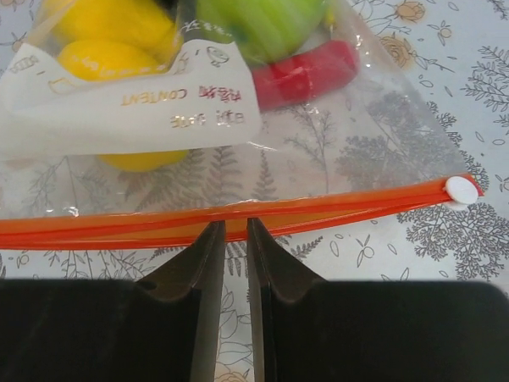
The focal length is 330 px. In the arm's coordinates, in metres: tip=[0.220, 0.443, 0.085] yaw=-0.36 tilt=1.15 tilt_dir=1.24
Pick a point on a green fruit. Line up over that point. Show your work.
Green fruit: pixel (270, 13)
Going straight down, the gripper lands at: (243, 239)
Offset right in the picture: about 0.019 m
Offset up in the picture: about 0.114 m
Picture right, in the arm's axes = (cos(yaw), sin(yaw)) = (cos(-0.36), sin(-0.36)) = (0.936, -0.352)
Picture up, in the arm's axes = (-sin(yaw), cos(yaw)) = (0.352, 0.936)
Move = offset right * picture right + offset up * picture up = 0.019 * (0.936, -0.352) + 0.114 * (0.352, 0.936) = (0.058, 0.100) m
Target = tip + move = (0.220, 0.443) + (0.058, 0.100) = (0.278, 0.543) m
Length of the move = sqrt(0.058^2 + 0.100^2) = 0.116 m
Already lined up (within 0.02 m)? 0.116 >= 0.02, so no
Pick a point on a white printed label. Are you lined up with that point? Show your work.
White printed label: pixel (47, 113)
Going straight down, the gripper lands at: (243, 239)
Offset right in the picture: about -0.063 m
Offset up in the picture: about 0.033 m
Picture right, in the arm's axes = (cos(yaw), sin(yaw)) = (cos(-0.36), sin(-0.36)) = (0.936, -0.352)
Picture up, in the arm's axes = (-sin(yaw), cos(yaw)) = (0.352, 0.936)
Move = offset right * picture right + offset up * picture up = -0.063 * (0.936, -0.352) + 0.033 * (0.352, 0.936) = (-0.047, 0.053) m
Target = tip + move = (0.220, 0.443) + (-0.047, 0.053) = (0.173, 0.496) m
Length of the move = sqrt((-0.047)^2 + 0.053^2) = 0.071 m
Lined up (within 0.02 m)? 0.071 >= 0.02, so no
